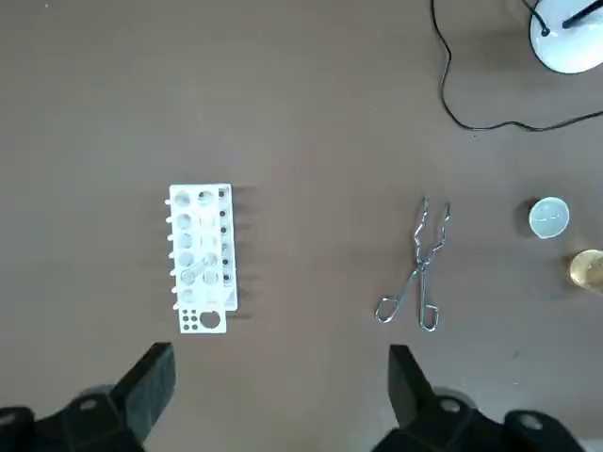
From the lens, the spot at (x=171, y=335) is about 65.8 centimeters away.
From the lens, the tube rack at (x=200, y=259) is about 53.9 centimeters away.
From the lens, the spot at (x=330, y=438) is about 68.9 centimeters away.
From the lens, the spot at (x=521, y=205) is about 61.1 centimeters away.
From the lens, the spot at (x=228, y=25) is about 57.0 centimeters away.
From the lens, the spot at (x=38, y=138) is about 60.3 centimeters away.
